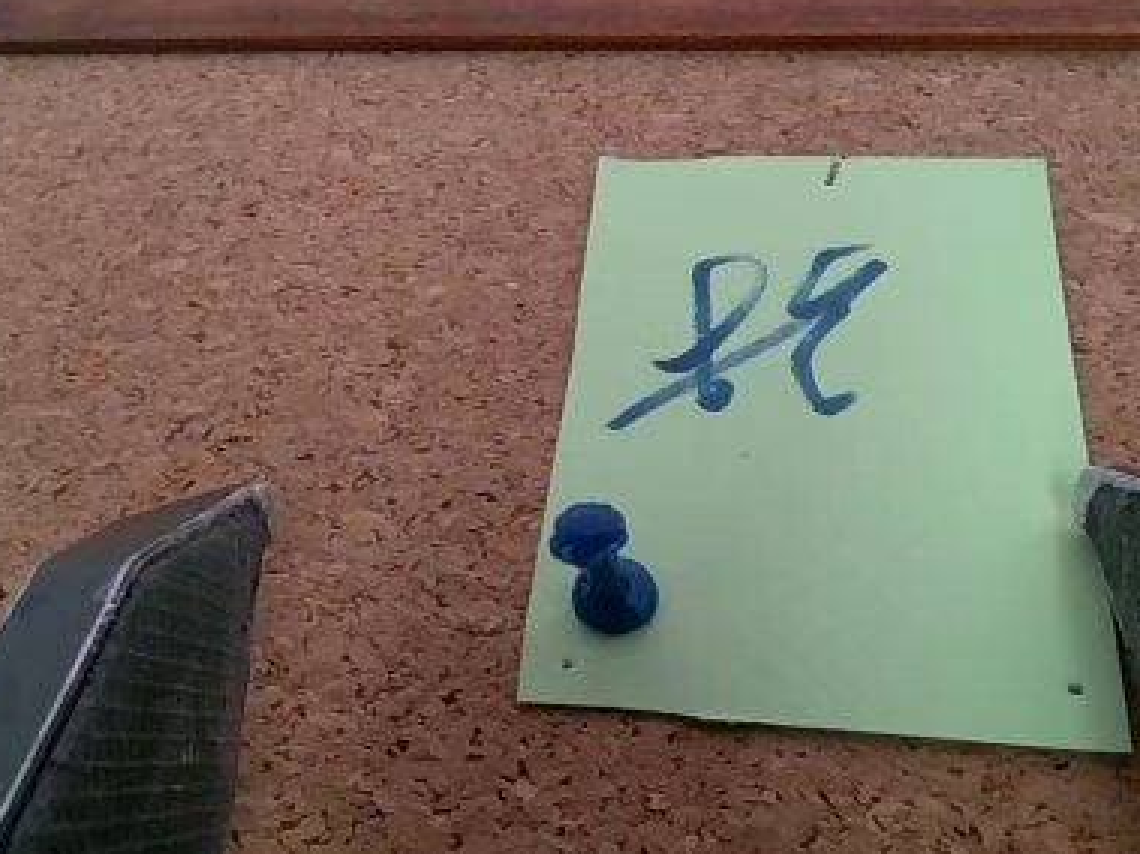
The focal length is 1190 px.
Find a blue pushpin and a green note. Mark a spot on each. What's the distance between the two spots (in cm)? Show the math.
Blue pushpin: at (615, 593), depth ≈ 10.8 cm
Green note: at (855, 533), depth ≈ 11.3 cm
Difference in the image plane ≈ 2.4 cm
Depth difference = 11.3 − 10.8 = 0.5 cm
Total distance = √(difference in the image plane² + depth difference²) = √(2.4² + 0.5²) = 2.5 cm
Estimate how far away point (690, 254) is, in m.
0.139
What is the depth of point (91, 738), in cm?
6.8
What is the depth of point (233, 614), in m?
0.096
